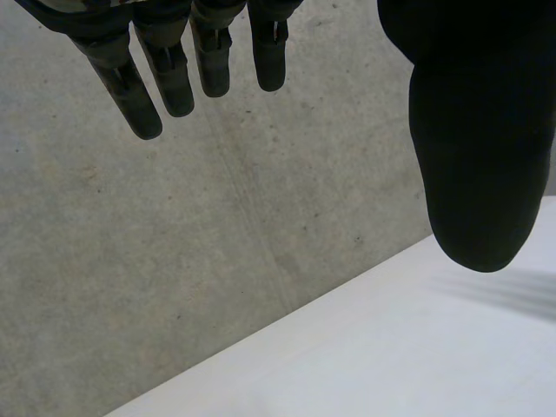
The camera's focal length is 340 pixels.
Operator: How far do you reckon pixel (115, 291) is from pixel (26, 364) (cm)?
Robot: Best guess: 17.7 centimetres.
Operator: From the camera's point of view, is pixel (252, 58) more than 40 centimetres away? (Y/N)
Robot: Y
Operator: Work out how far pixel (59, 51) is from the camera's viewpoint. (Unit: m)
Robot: Roughly 0.589 metres.
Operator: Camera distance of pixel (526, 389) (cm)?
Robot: Maybe 32.2 centimetres.
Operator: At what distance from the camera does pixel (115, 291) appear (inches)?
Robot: 24.2 inches, roughly.
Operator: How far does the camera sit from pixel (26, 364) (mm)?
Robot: Somewhere near 567 millimetres.
